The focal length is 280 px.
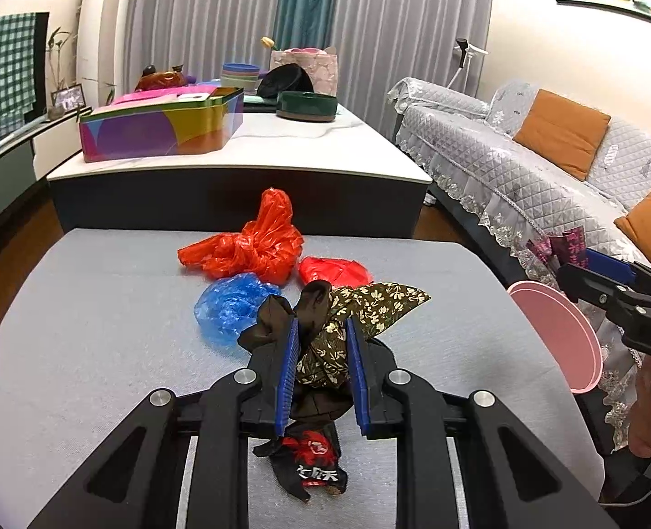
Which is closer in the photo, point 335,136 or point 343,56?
point 335,136

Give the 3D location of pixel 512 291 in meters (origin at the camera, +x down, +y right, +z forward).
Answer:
(0.051, 0.331, 0.416)

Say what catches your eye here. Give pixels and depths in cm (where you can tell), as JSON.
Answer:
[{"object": "grey cushion", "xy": [96, 321], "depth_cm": 21.8}, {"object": "orange plastic bag", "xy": [255, 243], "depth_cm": 28.0}, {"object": "brown floral wrapper", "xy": [365, 312], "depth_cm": 12.1}, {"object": "pink bag", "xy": [310, 68]}, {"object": "grey quilted sofa", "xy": [529, 161], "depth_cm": 75.0}, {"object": "dark green bowl", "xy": [308, 105], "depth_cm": 54.7}]

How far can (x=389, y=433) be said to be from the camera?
6.5cm

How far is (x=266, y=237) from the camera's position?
11.22 inches

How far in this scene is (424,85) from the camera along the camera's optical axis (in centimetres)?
141.5

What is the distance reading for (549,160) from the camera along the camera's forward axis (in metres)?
0.981

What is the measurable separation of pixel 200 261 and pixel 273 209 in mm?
99

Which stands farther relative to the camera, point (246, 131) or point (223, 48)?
point (223, 48)

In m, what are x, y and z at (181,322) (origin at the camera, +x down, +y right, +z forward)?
(0.058, -0.140, 0.246)

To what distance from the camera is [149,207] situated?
12.71 inches

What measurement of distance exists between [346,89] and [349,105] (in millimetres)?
126

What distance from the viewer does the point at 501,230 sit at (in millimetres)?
796

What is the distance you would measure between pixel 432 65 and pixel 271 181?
226.4cm

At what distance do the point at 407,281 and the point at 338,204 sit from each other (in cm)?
13.4

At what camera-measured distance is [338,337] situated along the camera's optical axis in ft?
0.390

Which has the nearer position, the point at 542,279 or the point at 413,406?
the point at 413,406

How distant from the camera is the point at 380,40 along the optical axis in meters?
1.582
